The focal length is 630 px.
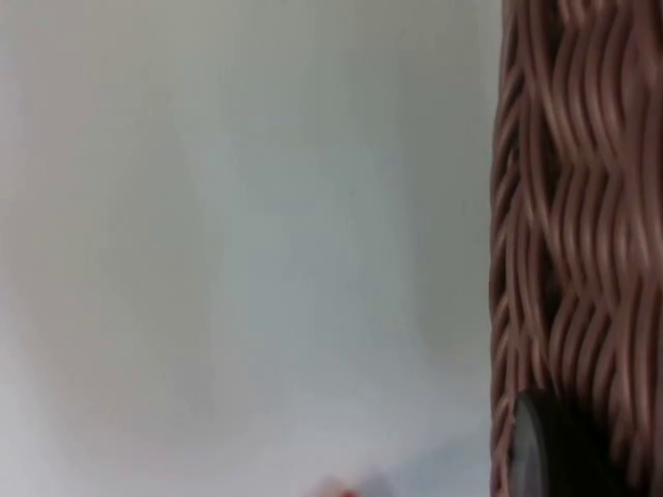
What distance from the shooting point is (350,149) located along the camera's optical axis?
10.87 inches

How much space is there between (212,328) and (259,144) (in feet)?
0.255

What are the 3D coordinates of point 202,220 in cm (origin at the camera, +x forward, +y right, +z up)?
(25.3, -5.3, 1.6)

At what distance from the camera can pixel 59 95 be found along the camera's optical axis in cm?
22.9

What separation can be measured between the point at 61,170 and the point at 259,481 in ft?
0.489

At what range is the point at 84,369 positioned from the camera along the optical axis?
0.789 ft

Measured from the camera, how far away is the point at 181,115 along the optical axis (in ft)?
0.809

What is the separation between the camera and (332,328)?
0.280 m

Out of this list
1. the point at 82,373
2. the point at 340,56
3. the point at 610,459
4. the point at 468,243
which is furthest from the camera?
the point at 468,243

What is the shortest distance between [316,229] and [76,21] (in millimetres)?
119

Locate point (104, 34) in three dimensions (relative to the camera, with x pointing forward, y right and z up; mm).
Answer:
(233, -84, 82)

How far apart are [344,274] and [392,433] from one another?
0.079 meters

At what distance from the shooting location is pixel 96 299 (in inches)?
9.45

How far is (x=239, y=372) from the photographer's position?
0.869 ft

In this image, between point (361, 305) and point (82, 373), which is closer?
point (82, 373)

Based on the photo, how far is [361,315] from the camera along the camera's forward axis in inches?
11.22

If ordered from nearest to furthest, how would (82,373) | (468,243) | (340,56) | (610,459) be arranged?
(610,459), (82,373), (340,56), (468,243)

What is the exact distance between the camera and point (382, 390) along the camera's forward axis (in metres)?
0.293

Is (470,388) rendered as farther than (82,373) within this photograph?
Yes

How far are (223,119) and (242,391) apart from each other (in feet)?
0.367

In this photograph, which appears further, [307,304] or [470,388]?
[470,388]

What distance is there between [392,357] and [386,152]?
0.094 meters

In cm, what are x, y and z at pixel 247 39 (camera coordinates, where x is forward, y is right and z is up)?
(25.4, -3.5, 8.8)
